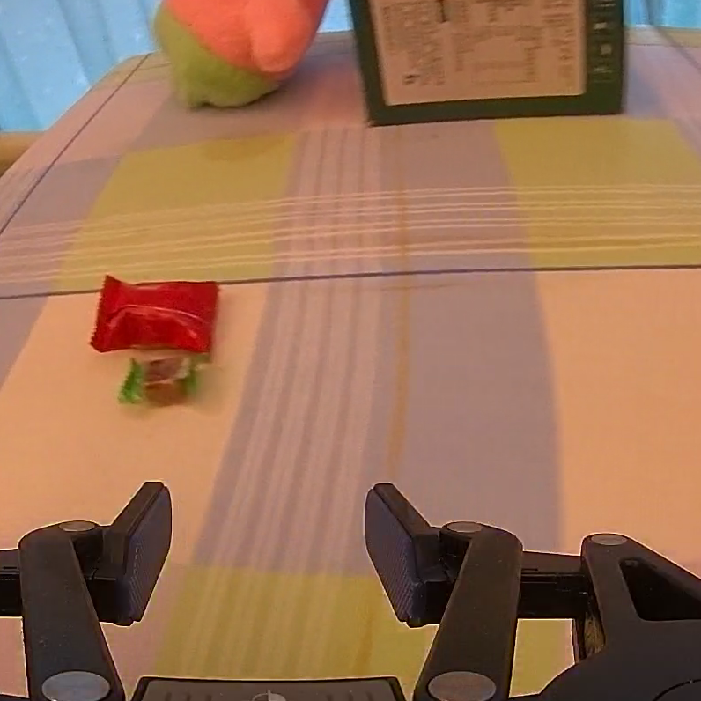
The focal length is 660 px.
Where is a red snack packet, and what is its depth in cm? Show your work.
Pixel: (173, 313)
Edges: (97, 313), (214, 320)
Apparent size = sqrt((214 - 97)^2 + (320 - 313)^2) = 117 px
True size: about 6.4 cm
Distance = focal length * true size / apparent size = 660 * 6.4 / 117 = 36.1 cm
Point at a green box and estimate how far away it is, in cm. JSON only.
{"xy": [491, 23], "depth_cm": 40.9}
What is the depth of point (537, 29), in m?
0.404
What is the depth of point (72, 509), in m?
0.292
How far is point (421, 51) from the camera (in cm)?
43.4
